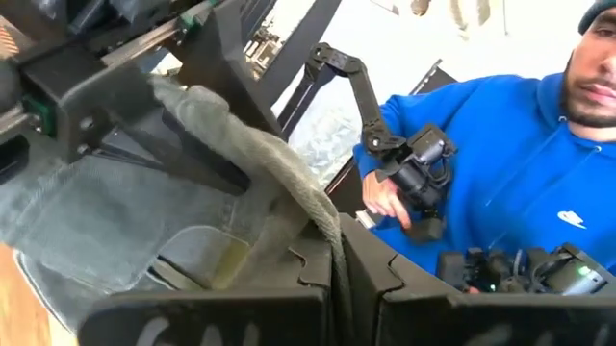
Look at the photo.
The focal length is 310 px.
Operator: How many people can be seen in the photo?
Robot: There is one person in view.
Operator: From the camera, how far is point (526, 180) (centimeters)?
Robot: 65 cm
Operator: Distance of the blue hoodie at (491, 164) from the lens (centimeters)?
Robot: 69 cm
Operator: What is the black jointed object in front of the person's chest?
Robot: A robot arm
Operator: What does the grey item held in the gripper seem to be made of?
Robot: Fabric
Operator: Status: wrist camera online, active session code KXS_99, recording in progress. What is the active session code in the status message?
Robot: The active session code is KXS_99.
